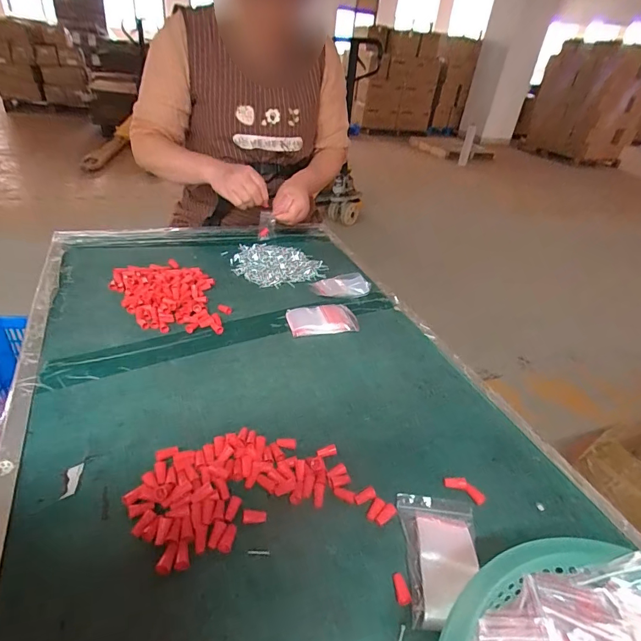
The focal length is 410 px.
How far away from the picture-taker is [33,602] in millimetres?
319

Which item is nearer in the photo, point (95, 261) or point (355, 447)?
point (355, 447)

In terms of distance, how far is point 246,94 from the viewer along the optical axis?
958mm

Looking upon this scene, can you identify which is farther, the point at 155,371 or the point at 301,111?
the point at 301,111

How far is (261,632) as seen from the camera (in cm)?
31.8

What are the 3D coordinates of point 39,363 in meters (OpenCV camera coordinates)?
(-0.369, 0.056, 0.533)

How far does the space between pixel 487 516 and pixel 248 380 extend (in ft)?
1.07

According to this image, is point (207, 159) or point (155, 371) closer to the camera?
point (155, 371)

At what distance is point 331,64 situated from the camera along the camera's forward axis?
3.339 feet

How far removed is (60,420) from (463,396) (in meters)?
0.51

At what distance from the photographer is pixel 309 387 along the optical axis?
0.56 meters

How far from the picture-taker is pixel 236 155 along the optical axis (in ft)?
3.26

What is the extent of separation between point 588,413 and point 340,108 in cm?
208.0

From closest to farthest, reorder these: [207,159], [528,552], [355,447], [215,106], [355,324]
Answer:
[528,552]
[355,447]
[355,324]
[207,159]
[215,106]

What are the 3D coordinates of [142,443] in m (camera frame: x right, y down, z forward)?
(-0.197, 0.137, 0.449)

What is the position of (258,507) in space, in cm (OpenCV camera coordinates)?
(-6.1, 18.6, 40.3)

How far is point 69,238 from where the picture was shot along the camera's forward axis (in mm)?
813

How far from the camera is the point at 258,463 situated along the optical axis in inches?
17.12

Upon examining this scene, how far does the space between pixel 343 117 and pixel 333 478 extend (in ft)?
3.21

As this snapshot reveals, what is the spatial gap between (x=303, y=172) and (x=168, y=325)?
53.4 centimetres

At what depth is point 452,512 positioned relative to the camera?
1.364ft

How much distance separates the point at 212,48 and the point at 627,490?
1249 millimetres

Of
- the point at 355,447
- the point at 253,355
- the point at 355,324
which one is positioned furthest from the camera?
the point at 355,324
